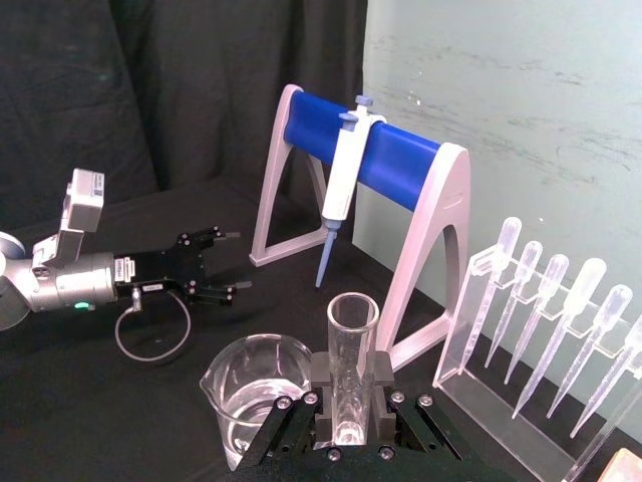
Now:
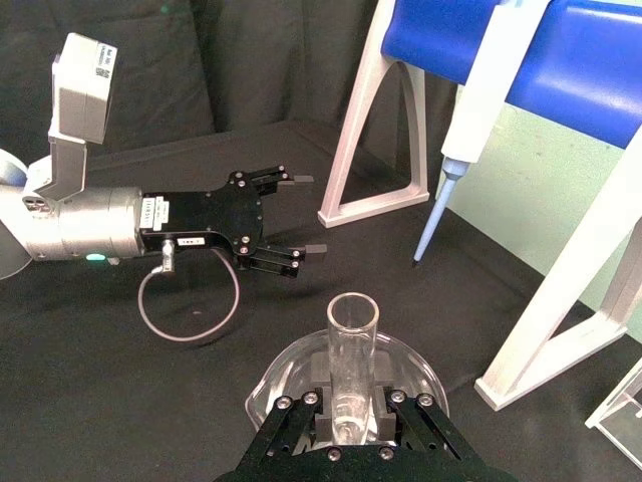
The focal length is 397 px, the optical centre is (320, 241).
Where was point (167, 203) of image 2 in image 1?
[133, 261]
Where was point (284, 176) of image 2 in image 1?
[218, 234]
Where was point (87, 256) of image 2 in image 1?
[76, 305]
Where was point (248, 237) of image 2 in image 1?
[194, 281]
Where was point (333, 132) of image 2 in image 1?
[261, 184]
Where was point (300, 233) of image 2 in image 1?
[235, 272]
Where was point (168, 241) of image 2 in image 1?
[136, 289]
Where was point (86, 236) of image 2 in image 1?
[76, 291]
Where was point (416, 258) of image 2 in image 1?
[317, 285]
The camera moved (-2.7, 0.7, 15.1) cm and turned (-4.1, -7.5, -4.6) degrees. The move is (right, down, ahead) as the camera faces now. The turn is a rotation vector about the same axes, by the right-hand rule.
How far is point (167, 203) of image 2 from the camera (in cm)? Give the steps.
In image 1: (133, 261)
Lens distortion: small
With the camera's turn undone = (133, 261) rotated by (4.1, 7.5, 4.6) degrees = (193, 220)
Shift in x = 193 − 167 = 26 px
Pixels from centre = 193 − 320 = -127 px
Depth = (focal length × move right − pixels from centre × move ahead) ÷ shift = (397 × (-2.7) − (-127) × 15.1) ÷ 26 = (-1071.9 − (-1917.7)) ÷ 26 = 845.8 ÷ 26 = 32.5 cm
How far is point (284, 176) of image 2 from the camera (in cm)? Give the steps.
In image 1: (218, 234)
Lens distortion: small
With the camera's turn undone = (218, 234) rotated by (4.1, 7.5, 4.6) degrees = (274, 200)
Shift in y = 200 − 176 = 24 px
Pixels from centre = 200 − 241 = -41 px
Depth = (focal length × move down − pixels from centre × move ahead) ÷ shift = (397 × 0.7 − (-41) × 15.1) ÷ 24 = (277.9 − (-619.1)) ÷ 24 = 897 ÷ 24 = 37.4 cm
